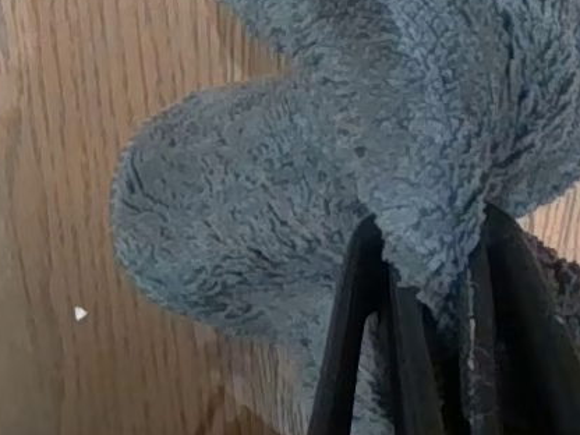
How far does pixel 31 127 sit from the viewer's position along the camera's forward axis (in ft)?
1.579

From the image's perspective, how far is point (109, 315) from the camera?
519 millimetres

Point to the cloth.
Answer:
(372,10)

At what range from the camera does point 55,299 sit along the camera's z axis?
0.518 metres

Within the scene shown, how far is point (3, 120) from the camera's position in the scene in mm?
482

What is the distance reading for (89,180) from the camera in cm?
49.0

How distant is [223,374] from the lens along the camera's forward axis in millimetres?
527

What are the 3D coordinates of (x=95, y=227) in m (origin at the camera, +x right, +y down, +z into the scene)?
(-0.105, 0.007, 0.500)

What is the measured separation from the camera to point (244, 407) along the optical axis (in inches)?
21.03

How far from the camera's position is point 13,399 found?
0.546 m

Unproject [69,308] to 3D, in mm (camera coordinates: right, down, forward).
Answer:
(-125, 53, 520)
